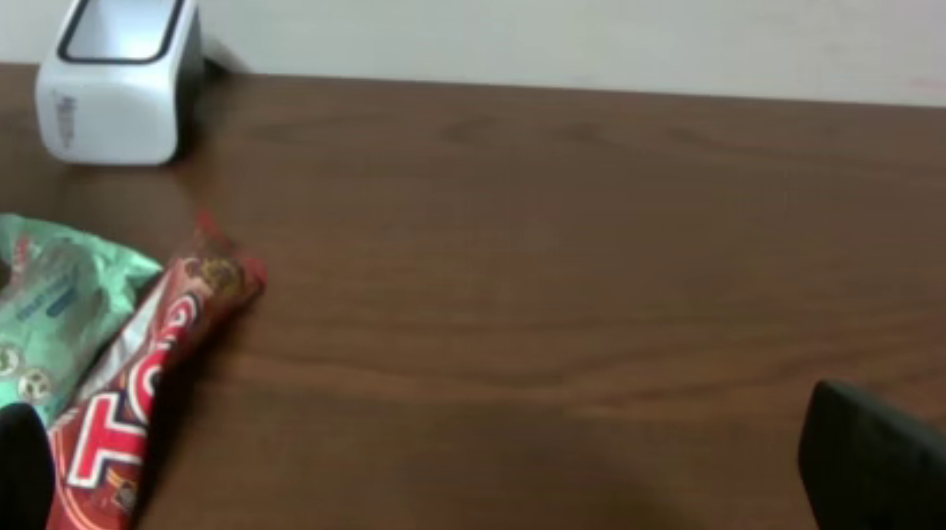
Q1. For the longest reach from an image edge to the pale green packet located at (17, 356), should the arm enter from the left or right edge?
Options: right | left
A1. right

Q2. If this photo were rotated a quarter turn clockwise, which part would the pale green packet located at (17, 356) end up in, top or bottom?
Options: top | bottom
A2. top

